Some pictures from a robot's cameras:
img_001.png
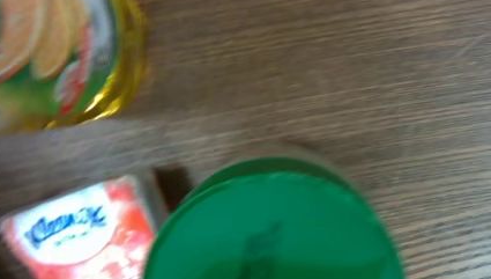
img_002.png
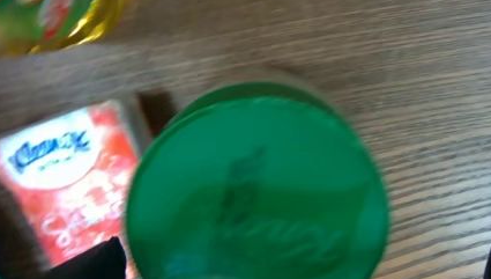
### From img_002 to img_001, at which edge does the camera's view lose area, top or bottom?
bottom

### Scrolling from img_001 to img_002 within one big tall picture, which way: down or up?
down

